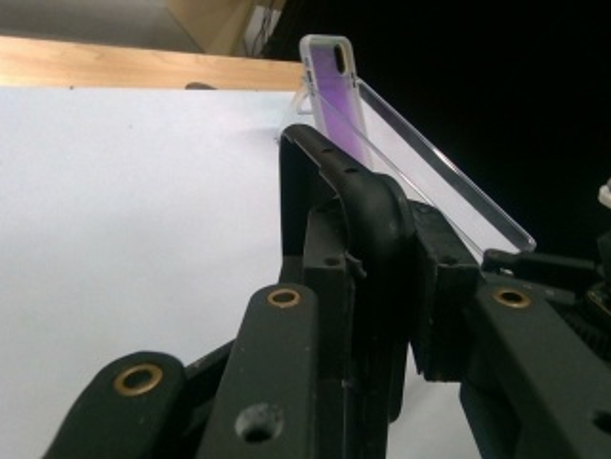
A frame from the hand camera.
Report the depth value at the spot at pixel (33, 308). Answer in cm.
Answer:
About 21.9 cm.
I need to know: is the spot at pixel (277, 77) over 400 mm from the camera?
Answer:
Yes.
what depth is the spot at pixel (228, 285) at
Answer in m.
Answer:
About 0.282 m.
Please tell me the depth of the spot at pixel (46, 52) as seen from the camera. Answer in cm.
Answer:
About 40.0 cm.
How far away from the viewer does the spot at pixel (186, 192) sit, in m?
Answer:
About 0.324 m.
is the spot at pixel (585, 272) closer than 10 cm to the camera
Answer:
No.
